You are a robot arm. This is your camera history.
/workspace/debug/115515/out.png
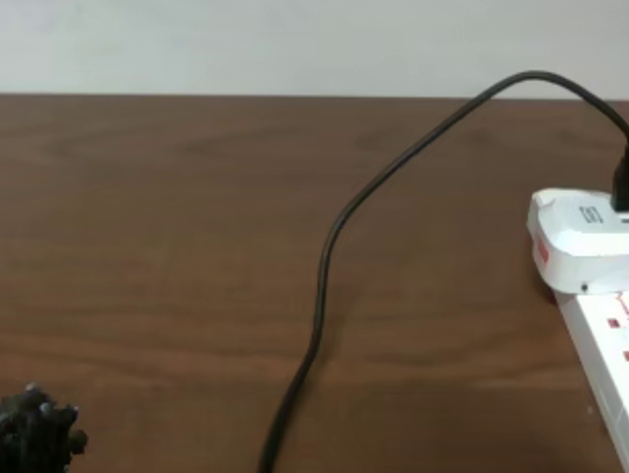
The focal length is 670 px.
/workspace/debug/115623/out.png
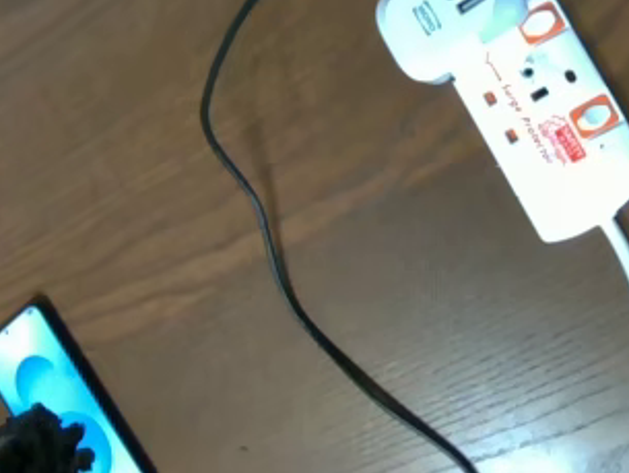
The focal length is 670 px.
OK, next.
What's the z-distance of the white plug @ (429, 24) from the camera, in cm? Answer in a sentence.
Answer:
That's 30.7cm.
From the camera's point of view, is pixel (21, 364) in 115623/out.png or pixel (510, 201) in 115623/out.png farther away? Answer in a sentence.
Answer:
Pixel (21, 364) in 115623/out.png, it's more distant.
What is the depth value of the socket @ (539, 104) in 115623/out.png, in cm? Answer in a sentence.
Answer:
The camera is 32.3cm from the socket @ (539, 104) in 115623/out.png.
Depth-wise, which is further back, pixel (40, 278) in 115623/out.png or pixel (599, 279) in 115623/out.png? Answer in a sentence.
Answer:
Pixel (40, 278) in 115623/out.png is more distant.
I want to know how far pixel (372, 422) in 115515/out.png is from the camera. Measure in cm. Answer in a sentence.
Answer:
It's about 30.5cm away.
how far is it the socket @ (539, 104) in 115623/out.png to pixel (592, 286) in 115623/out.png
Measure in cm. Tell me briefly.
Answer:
Close to 10.3cm.
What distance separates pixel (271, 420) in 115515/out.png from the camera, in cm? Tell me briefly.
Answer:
30.9cm, roughly.
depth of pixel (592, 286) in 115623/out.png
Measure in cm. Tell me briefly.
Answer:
Maybe 34.9cm.
